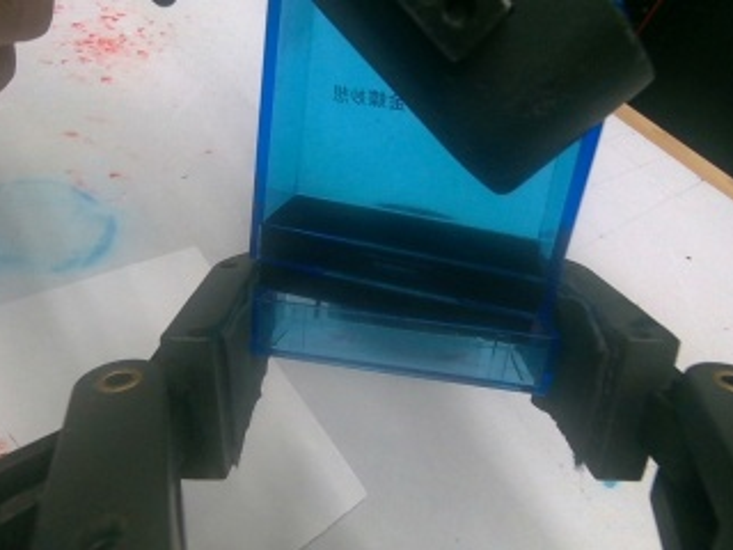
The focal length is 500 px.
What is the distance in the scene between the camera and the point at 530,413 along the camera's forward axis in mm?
173

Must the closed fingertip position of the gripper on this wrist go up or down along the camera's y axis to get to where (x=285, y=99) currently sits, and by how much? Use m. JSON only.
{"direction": "up", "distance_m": 0.034}

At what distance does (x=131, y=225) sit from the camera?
175 millimetres

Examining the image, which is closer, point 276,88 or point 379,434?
point 276,88

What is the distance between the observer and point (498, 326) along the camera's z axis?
3.20 inches

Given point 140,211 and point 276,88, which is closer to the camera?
point 276,88

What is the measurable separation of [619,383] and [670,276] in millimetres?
222

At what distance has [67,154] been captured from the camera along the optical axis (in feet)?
0.619

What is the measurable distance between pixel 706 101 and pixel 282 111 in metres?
1.721

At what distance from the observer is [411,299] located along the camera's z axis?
0.082 m

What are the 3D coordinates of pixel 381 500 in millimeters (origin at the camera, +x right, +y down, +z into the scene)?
(4, 62, 138)

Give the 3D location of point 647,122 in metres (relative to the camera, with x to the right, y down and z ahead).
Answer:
(0.247, -0.134, 0.443)

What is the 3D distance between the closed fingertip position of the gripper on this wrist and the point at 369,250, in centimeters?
3.2

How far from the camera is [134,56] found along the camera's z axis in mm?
247

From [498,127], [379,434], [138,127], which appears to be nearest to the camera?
[498,127]

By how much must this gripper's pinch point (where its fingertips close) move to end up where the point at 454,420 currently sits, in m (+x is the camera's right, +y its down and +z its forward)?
(0.023, 0.041, 0.050)

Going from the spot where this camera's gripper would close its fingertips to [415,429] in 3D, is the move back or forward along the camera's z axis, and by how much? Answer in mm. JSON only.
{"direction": "forward", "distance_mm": 43}

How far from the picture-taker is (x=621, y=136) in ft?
1.184

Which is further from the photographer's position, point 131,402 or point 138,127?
point 138,127

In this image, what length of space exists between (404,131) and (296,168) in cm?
1.9

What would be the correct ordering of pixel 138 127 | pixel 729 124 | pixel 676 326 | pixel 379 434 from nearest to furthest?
pixel 379 434 < pixel 138 127 < pixel 676 326 < pixel 729 124

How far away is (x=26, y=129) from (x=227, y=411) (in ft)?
0.593

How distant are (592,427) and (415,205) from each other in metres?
0.044

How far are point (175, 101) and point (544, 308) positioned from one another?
0.210 meters

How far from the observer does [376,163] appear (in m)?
0.082

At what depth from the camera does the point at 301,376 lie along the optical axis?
0.156 metres

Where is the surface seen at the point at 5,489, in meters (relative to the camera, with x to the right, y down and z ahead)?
(-0.043, 0.026, 0.058)
